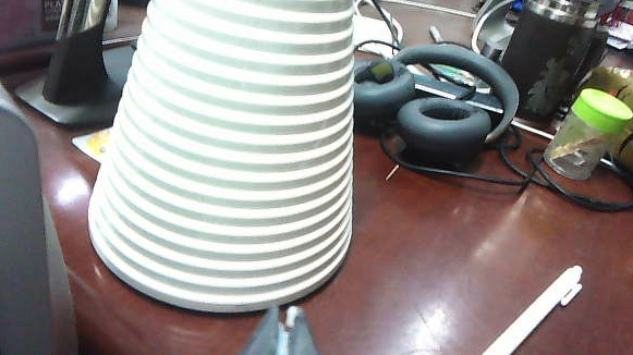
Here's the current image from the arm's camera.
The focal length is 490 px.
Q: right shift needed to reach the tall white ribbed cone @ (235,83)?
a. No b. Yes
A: a
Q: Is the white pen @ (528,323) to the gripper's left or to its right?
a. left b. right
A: b
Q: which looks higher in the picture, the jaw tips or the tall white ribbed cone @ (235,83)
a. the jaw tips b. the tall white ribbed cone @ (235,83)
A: b
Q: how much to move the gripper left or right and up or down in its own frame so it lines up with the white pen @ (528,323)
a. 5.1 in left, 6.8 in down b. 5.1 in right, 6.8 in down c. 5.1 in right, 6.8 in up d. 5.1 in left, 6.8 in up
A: b
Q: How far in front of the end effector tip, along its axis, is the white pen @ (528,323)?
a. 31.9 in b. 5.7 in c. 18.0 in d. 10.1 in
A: b
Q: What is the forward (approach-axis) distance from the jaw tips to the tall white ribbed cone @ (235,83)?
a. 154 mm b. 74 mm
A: a
